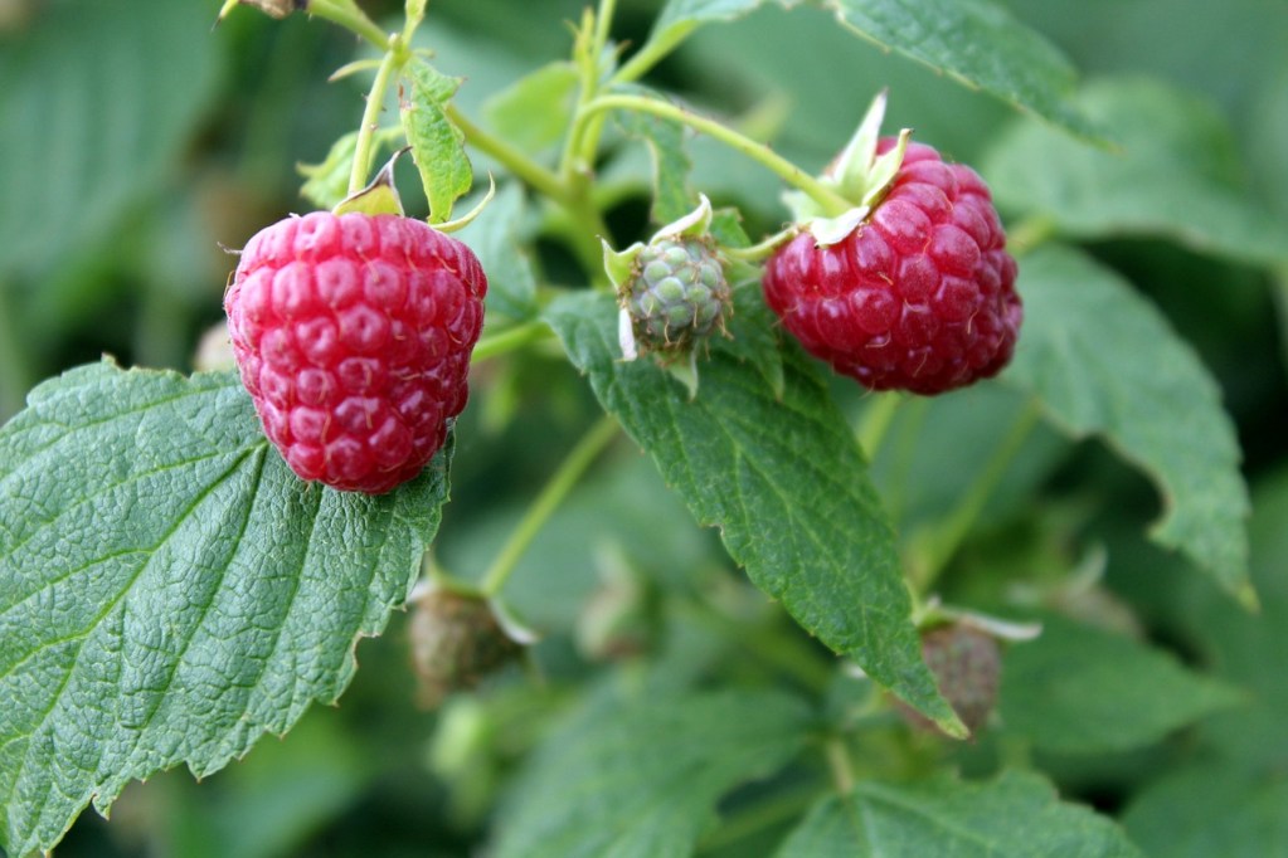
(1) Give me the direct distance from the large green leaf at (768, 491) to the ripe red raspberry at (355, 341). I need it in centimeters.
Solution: It's about 3.2 cm.
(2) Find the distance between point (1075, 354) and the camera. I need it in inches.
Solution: Point (1075, 354) sits about 7.6 in away.
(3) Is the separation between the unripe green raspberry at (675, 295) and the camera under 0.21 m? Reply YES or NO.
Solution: YES
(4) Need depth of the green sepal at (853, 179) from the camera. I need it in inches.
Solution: Its depth is about 6.1 in.
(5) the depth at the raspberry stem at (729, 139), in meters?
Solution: It's roughly 0.149 m from the lens.
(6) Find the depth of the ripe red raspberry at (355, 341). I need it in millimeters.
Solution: Maybe 140 mm.
